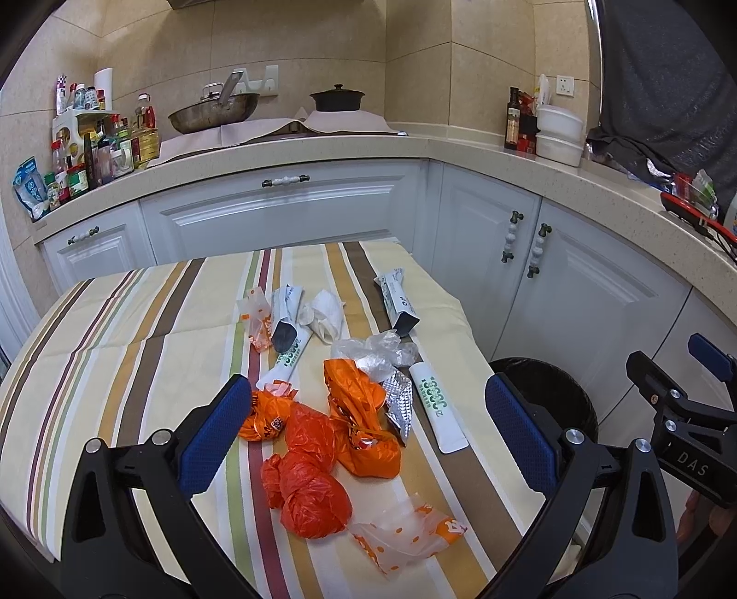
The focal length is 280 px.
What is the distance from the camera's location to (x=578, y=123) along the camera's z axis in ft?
1.98

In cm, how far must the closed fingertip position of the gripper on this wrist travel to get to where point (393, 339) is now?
10.4

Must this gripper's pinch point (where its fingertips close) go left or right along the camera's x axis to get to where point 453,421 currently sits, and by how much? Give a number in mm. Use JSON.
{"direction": "right", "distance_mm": 67}

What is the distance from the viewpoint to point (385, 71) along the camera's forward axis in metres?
1.00

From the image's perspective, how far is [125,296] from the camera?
0.35 meters

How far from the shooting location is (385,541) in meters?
0.13

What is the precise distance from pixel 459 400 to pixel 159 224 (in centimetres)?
74.2

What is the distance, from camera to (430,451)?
191 mm

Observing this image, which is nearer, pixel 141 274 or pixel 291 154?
pixel 141 274

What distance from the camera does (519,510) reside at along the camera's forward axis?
14.1 centimetres

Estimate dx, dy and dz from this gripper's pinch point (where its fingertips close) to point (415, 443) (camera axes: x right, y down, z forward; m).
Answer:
(0.035, 0.078, 0.067)

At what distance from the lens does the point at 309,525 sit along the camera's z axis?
11.5cm

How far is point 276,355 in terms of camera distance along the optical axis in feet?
0.89

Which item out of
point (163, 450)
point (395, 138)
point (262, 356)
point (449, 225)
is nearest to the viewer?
point (163, 450)

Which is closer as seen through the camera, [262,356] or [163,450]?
[163,450]

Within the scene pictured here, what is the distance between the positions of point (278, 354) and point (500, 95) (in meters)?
1.09

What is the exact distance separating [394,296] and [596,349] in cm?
41.9

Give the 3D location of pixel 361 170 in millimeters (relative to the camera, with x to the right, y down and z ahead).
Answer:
(-21, -337, 702)

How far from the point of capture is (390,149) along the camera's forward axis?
2.233 feet

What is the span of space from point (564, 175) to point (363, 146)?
1.573 feet

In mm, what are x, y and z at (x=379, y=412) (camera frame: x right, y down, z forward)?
(7, 85, 201)

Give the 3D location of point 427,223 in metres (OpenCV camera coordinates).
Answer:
(0.177, -0.231, 0.847)

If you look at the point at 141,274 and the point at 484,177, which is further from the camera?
the point at 484,177

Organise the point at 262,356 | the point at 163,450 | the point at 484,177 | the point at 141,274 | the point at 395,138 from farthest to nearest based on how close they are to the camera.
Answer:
the point at 395,138 → the point at 484,177 → the point at 141,274 → the point at 262,356 → the point at 163,450

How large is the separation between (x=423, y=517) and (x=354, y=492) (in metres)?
0.05

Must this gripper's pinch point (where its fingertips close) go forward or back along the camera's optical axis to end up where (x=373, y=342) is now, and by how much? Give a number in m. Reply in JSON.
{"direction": "forward", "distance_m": 0.110}

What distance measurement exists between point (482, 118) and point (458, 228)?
1.559 feet
